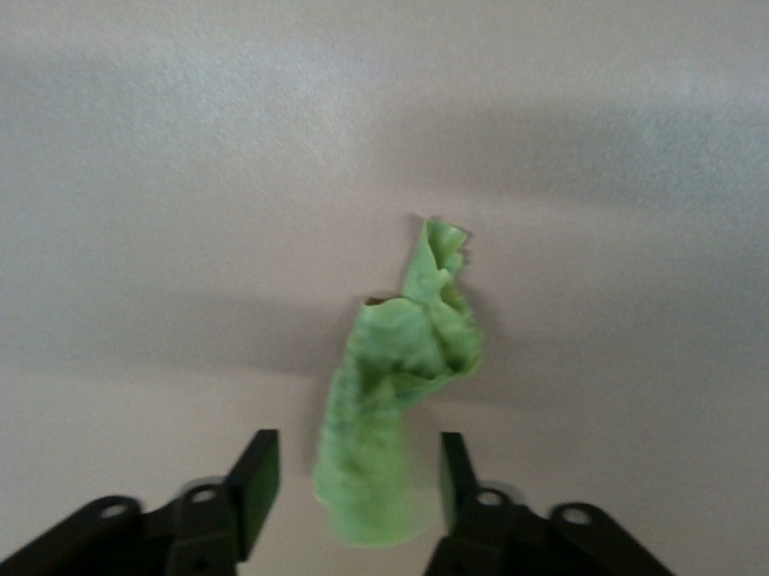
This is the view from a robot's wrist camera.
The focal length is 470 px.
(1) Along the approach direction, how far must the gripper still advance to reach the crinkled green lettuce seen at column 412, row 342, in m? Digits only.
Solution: 0.028
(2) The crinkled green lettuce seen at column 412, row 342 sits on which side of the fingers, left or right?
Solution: right
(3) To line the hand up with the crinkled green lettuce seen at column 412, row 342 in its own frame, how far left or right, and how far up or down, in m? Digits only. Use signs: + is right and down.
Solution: [0.020, -0.040]
